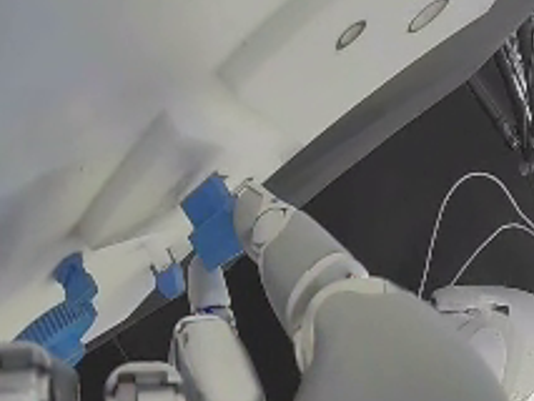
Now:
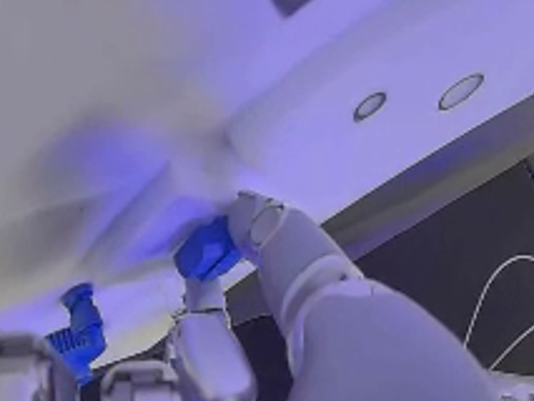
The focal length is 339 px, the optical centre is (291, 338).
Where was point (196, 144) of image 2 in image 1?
[190, 88]
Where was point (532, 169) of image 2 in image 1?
[475, 88]
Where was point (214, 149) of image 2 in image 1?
[206, 90]
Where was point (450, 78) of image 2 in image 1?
[420, 4]
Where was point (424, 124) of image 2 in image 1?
[394, 47]
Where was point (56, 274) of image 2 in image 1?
[49, 246]
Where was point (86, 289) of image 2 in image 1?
[78, 258]
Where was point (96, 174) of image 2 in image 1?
[95, 129]
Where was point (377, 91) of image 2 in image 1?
[358, 20]
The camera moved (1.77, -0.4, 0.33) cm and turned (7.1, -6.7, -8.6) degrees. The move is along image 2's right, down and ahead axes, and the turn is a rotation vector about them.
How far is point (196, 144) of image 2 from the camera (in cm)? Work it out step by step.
In image 1: (190, 88)
Lens distortion: too large to triangulate
Depth ≈ 9.2 cm
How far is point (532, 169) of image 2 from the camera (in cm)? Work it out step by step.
In image 1: (475, 88)
Lens distortion: too large to triangulate
Depth ≈ 50.1 cm
